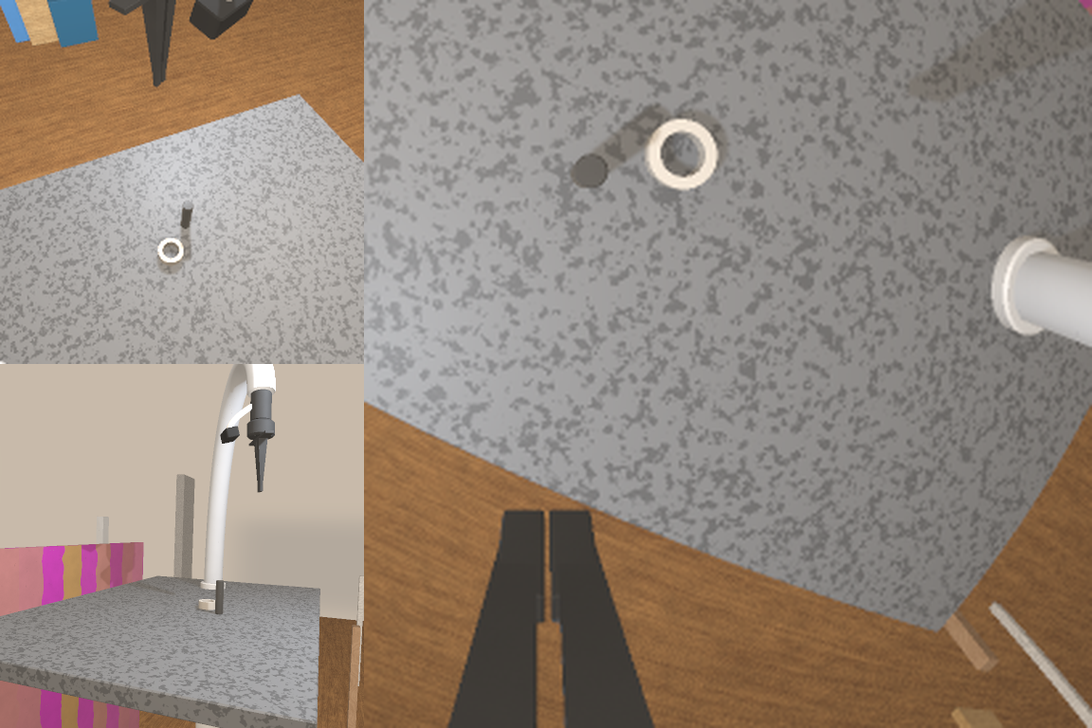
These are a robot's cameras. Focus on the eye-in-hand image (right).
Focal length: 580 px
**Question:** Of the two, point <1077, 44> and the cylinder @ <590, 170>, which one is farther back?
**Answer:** point <1077, 44>

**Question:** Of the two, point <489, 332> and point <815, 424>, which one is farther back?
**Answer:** point <815, 424>

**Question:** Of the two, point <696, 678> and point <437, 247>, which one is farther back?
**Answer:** point <696, 678>

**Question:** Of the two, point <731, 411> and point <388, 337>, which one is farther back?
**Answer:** point <731, 411>

